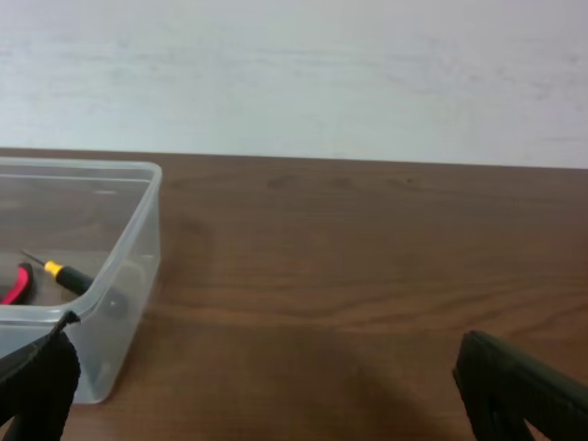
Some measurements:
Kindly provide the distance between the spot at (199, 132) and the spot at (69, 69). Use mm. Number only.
195
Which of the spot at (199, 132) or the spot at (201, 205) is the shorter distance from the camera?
spot at (201, 205)
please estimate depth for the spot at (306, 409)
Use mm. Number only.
268
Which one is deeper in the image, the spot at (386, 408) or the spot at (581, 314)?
spot at (581, 314)
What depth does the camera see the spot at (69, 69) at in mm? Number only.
520
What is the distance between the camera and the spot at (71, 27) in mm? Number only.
491
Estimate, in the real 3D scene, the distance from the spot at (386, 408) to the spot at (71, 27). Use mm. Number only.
560
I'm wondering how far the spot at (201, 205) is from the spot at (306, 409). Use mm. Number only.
290
